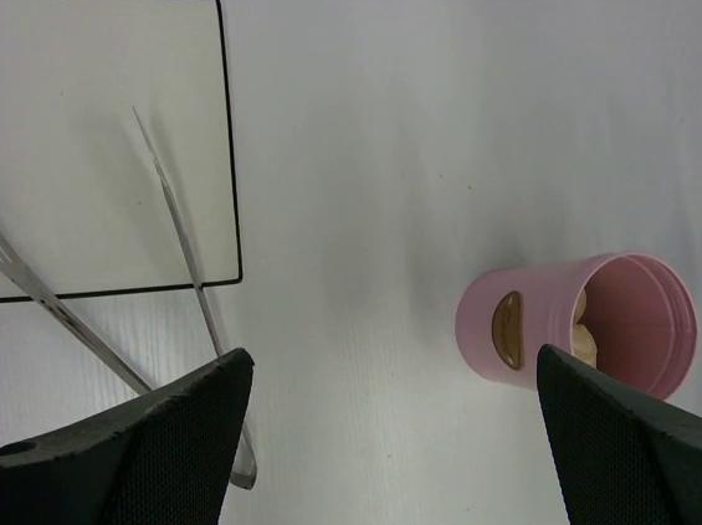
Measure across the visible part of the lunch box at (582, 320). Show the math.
Physical size ≈ 18.0 cm
Edge pixels: (456, 310), (695, 330)
Size in the image = sqrt((695 - 456)^2 + (330 - 310)^2) = 240 px
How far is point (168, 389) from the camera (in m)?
0.11
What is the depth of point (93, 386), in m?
0.34
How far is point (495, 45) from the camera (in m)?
0.46
